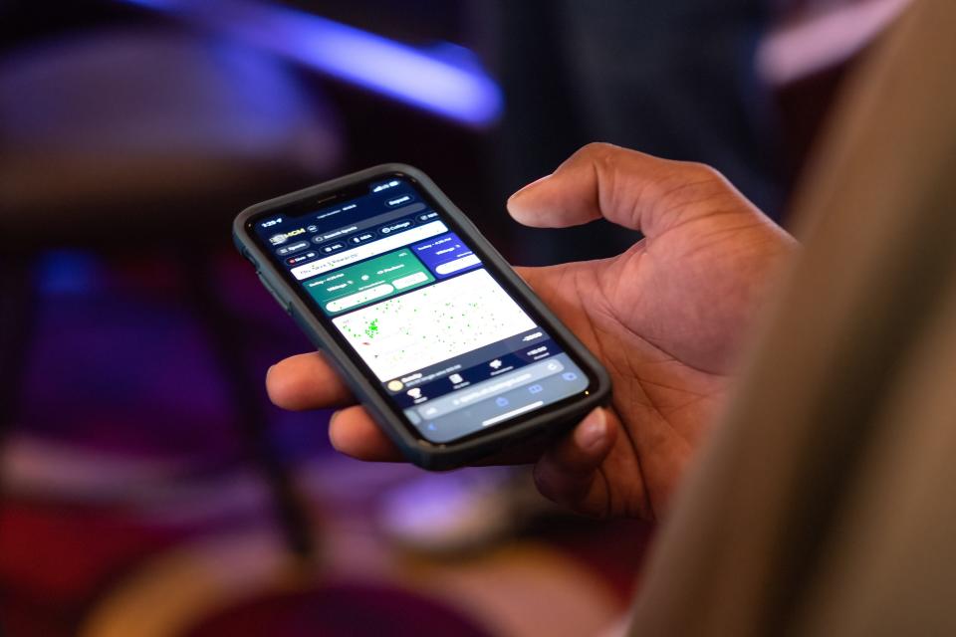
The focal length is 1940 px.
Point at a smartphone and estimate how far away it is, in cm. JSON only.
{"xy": [421, 317], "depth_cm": 79.1}
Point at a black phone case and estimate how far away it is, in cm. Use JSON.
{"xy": [367, 387], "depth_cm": 77.5}
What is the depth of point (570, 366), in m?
0.80
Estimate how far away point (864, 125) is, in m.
0.53
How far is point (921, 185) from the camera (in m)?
0.53
